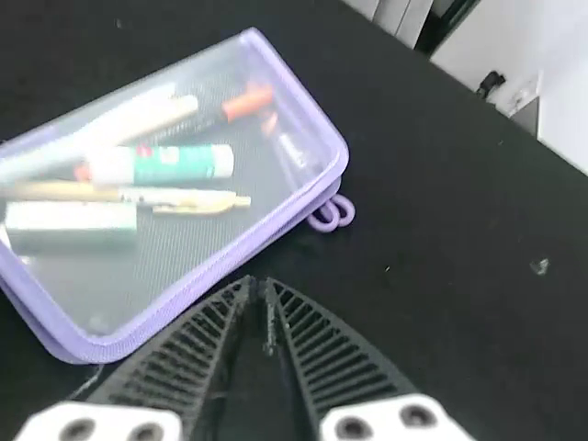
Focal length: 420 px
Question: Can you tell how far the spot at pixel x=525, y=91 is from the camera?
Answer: Around 1351 millimeters.

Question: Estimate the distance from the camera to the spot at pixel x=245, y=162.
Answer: Around 295 millimeters.

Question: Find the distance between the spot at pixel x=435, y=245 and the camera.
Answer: Around 329 millimeters.

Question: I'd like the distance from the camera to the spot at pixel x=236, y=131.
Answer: Around 304 millimeters.

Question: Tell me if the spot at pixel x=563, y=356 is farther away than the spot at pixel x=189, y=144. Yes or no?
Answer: Yes.

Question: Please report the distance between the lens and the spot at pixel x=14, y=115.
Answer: Around 255 millimeters.

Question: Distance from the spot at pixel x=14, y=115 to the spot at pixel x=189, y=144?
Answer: Around 105 millimeters.

